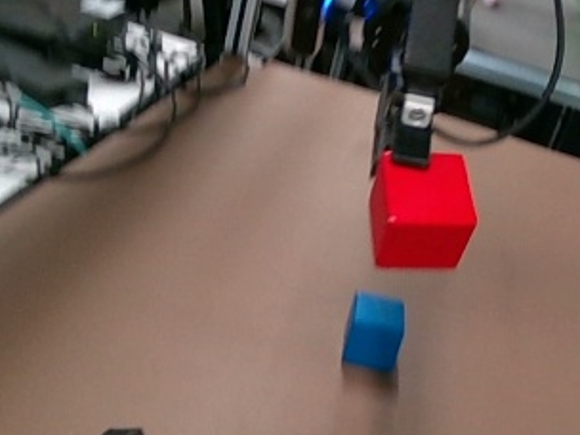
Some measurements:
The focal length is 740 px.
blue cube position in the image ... (374, 331)
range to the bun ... no bun in this image
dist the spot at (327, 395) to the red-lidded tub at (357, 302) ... red-lidded tub not visible
